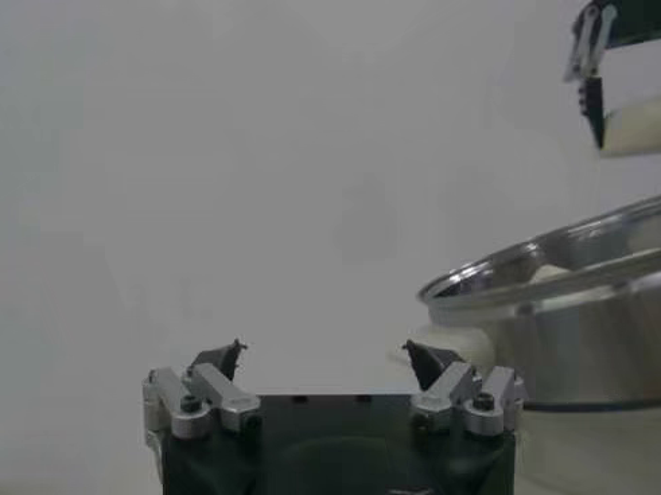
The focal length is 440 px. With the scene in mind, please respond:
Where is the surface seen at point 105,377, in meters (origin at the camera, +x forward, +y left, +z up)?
(0.570, 0.301, -0.174)

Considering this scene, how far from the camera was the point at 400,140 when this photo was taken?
64.0 cm

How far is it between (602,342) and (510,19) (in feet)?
1.99

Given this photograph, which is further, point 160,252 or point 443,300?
point 160,252

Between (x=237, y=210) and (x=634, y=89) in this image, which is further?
(x=634, y=89)

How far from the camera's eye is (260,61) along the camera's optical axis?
0.61m

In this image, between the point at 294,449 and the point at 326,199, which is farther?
the point at 326,199

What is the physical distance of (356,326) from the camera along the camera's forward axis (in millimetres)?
625

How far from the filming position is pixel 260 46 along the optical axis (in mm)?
609

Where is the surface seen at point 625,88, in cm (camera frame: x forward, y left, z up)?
(71.5, -45.6, 24.7)

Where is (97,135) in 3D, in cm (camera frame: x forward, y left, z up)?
(57.0, 31.2, 15.0)

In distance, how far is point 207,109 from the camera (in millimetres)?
595

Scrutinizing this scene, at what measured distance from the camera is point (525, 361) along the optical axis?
0.849ft

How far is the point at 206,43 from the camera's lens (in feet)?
1.96

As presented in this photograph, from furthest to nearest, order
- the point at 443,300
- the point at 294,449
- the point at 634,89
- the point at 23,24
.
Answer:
1. the point at 634,89
2. the point at 23,24
3. the point at 443,300
4. the point at 294,449

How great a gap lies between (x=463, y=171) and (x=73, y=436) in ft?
2.14

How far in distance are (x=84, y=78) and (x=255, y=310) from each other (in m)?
0.39

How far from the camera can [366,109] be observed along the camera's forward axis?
63.3cm

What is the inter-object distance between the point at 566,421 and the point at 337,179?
43.5 cm

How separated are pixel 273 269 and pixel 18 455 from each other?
1.367 ft

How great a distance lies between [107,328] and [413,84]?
54.6 centimetres

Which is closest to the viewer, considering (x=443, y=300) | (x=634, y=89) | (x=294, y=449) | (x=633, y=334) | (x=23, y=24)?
(x=294, y=449)

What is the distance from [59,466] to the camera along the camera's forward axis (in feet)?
1.83
